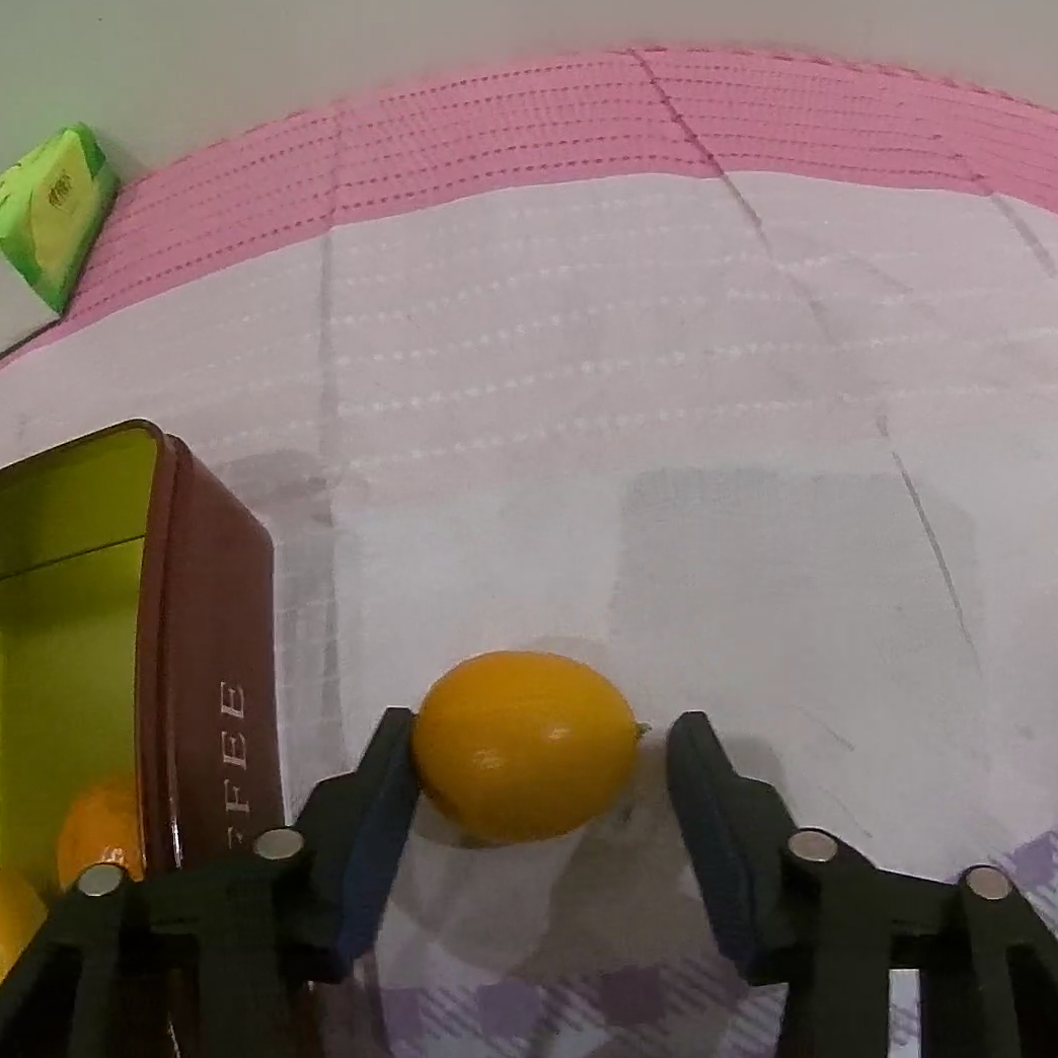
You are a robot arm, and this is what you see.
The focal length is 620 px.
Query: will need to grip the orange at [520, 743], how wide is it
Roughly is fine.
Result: 0.04 m or so.
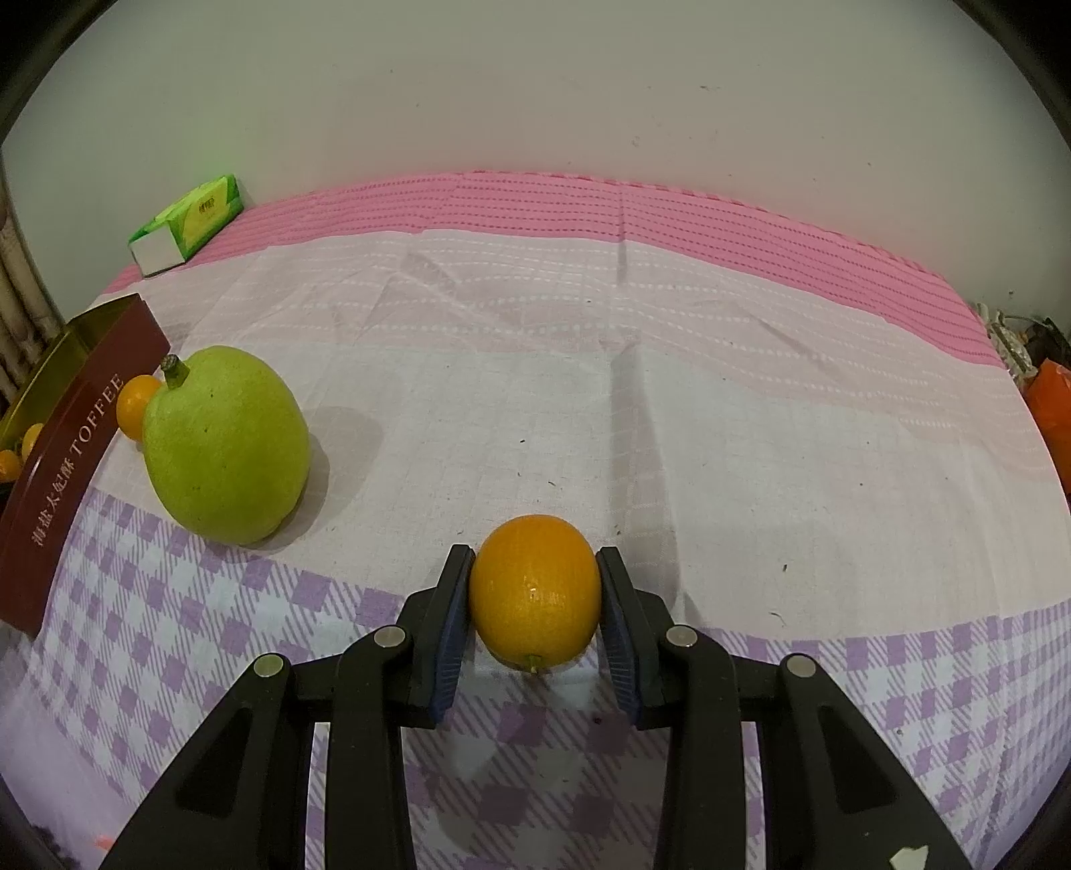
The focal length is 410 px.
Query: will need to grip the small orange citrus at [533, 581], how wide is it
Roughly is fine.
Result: 0.03 m or so.
